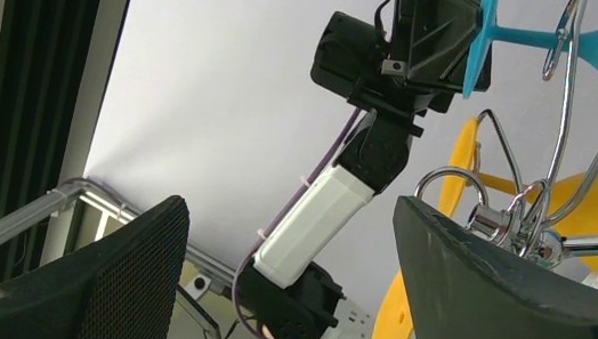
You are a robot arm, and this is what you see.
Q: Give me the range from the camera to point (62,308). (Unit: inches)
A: approx. 2.8in
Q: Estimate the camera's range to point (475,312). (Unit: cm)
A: approx. 8.6cm
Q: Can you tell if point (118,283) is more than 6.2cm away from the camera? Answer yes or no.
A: yes
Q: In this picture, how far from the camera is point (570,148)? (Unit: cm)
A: approx. 75.7cm
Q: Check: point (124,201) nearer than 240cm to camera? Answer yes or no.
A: yes
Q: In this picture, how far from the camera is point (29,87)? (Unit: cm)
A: approx. 243.2cm
